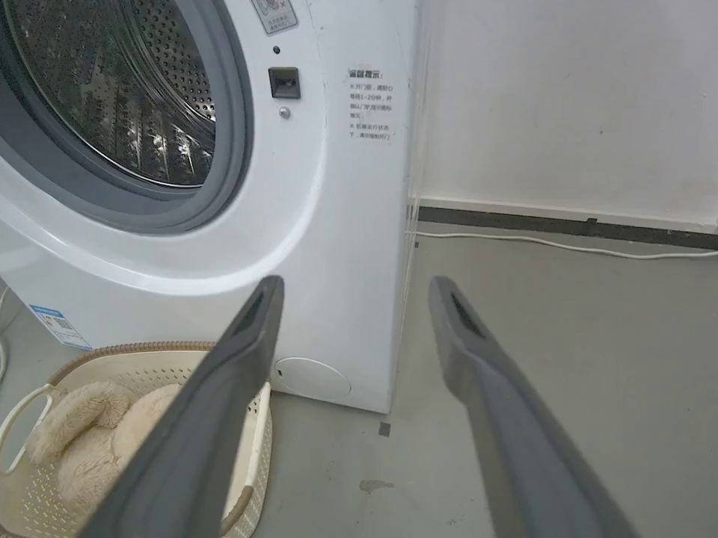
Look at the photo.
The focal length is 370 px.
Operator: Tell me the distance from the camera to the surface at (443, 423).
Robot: 22.5 in.
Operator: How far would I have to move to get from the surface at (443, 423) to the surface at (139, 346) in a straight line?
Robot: 18.1 in.
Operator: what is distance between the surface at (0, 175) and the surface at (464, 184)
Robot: 32.0 in.
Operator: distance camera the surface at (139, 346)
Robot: 19.4 in.
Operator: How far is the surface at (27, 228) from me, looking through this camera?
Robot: 17.4 in.
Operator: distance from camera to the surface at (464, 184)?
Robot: 33.7 in.
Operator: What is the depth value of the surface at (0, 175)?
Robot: 15.9 in.
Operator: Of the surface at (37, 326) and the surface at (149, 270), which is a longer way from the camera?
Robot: The surface at (37, 326).
